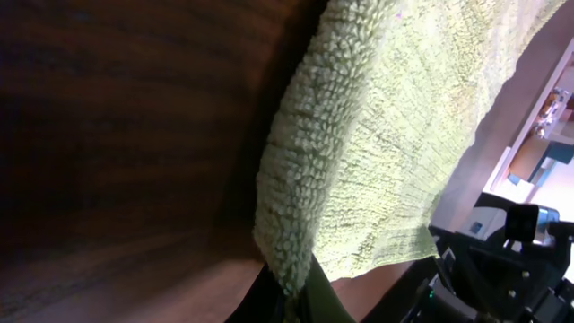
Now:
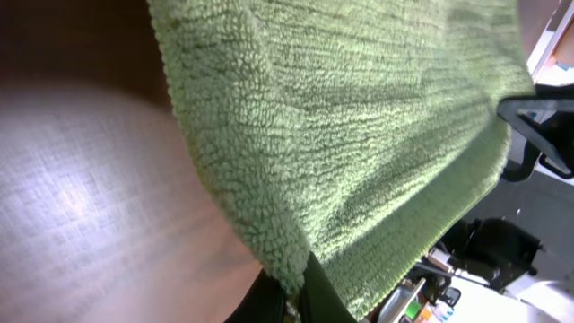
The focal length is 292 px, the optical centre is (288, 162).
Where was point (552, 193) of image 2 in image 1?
hidden
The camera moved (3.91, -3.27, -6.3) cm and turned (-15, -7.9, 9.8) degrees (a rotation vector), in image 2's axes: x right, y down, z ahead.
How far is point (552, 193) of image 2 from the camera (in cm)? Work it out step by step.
In image 1: hidden, so can't triangulate
Estimated depth ≈ 221.5 cm
